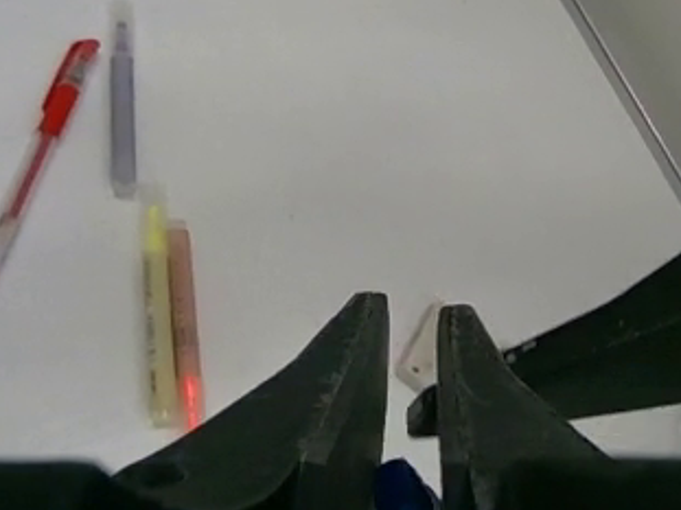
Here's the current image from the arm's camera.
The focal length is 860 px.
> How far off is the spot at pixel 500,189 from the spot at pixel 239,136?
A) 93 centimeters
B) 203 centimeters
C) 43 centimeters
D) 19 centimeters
D) 19 centimeters
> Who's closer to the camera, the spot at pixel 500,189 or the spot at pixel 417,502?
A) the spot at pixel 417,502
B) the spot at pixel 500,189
A) the spot at pixel 417,502
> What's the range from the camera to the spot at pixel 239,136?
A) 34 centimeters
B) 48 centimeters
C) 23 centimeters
B) 48 centimeters
